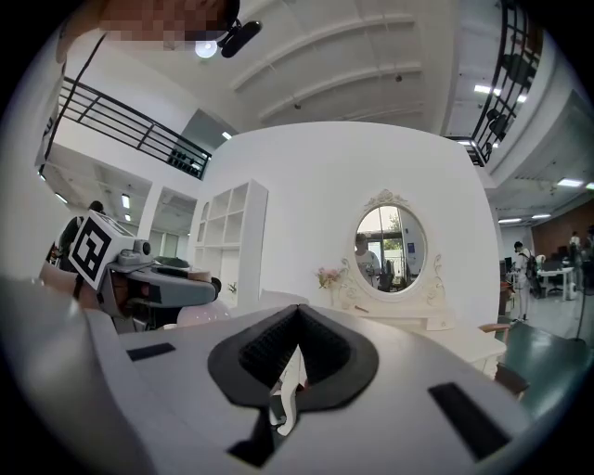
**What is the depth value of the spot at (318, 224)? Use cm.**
The spot at (318, 224) sits about 109.4 cm away.

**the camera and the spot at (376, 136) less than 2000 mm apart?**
yes

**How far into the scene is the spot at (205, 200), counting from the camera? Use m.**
2.340 m from the camera.

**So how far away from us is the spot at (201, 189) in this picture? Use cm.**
That's 263.3 cm.

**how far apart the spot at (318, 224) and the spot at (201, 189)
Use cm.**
About 289.2 cm.

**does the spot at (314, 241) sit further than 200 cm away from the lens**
no

